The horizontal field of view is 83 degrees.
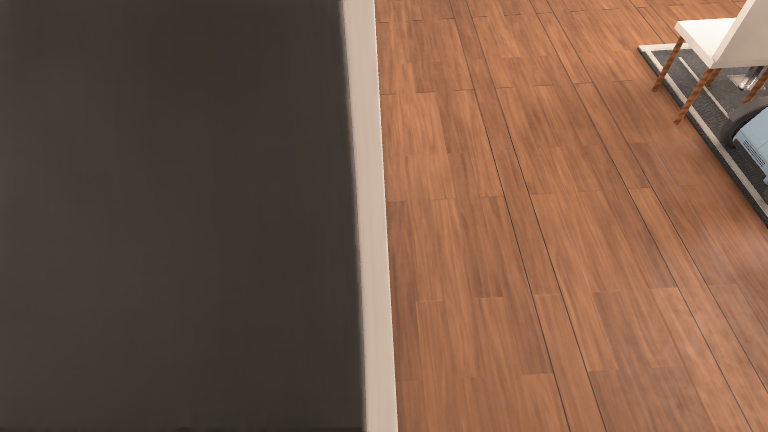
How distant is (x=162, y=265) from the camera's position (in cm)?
15.6

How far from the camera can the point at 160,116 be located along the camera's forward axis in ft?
0.526

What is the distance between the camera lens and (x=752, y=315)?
77.94 inches

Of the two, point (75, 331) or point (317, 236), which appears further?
point (317, 236)

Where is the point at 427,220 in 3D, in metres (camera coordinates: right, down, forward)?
(0.239, 0.025, 2.385)

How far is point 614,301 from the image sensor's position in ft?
6.719

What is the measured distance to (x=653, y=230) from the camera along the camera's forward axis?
2.287 metres

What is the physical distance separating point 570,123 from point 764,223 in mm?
1152

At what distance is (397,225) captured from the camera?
2.372 m

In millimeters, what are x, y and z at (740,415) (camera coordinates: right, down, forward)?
(1420, 795, 1727)

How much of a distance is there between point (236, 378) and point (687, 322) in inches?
90.96

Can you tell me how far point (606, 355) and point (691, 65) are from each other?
2.441 meters

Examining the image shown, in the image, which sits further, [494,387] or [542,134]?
[542,134]

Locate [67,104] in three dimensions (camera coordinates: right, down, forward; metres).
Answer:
(-0.082, -0.029, 0.113)

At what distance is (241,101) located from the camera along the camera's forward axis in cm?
25.5

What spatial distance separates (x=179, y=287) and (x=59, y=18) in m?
0.096

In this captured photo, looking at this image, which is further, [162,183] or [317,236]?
[317,236]

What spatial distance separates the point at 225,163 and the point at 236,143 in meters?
0.023

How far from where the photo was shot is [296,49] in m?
0.438

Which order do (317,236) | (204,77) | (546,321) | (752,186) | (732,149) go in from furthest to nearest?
1. (732,149)
2. (752,186)
3. (546,321)
4. (317,236)
5. (204,77)

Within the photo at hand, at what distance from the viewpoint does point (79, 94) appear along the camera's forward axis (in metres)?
0.118

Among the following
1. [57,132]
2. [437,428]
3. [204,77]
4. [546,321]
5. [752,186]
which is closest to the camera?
[57,132]

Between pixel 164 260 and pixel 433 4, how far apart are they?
4200 mm
